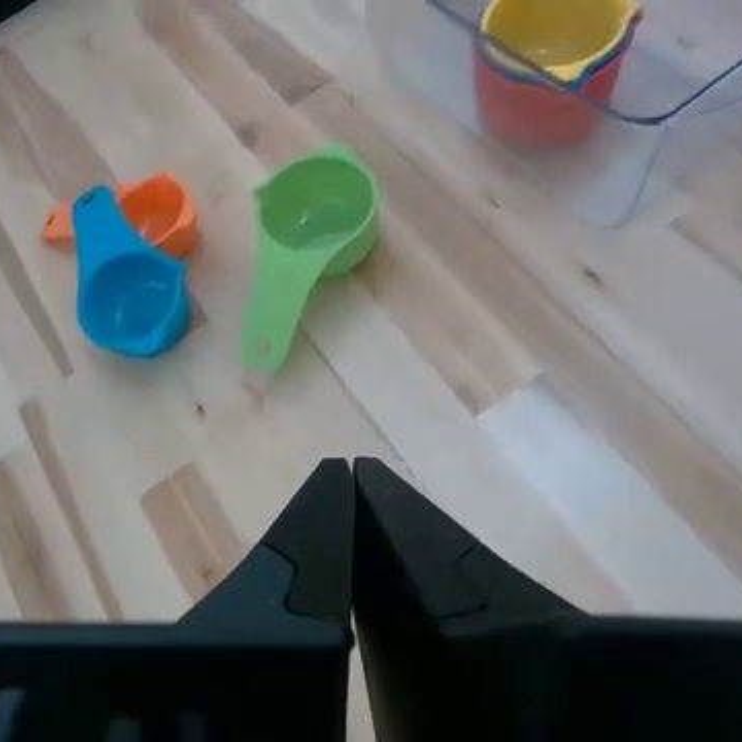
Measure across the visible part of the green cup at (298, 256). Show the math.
Physical size ≈ 6.1 cm
Endpoints: (256, 254), (358, 261)
Size in the image = √((358 − 256)² + (261 − 254)²) = 102 px
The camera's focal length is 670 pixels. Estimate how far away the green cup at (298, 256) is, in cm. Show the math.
Depth = focal length × physical size ÷ size in the image = 670 × 6.1 ÷ 102 = 40.1 cm
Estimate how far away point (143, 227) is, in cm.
44.4
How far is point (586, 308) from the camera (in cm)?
36.6
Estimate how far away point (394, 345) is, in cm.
38.4
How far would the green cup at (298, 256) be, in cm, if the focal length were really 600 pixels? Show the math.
Depth = focal length × physical size ÷ size in the image = 600 × 6.1 ÷ 102 = 35.9 cm
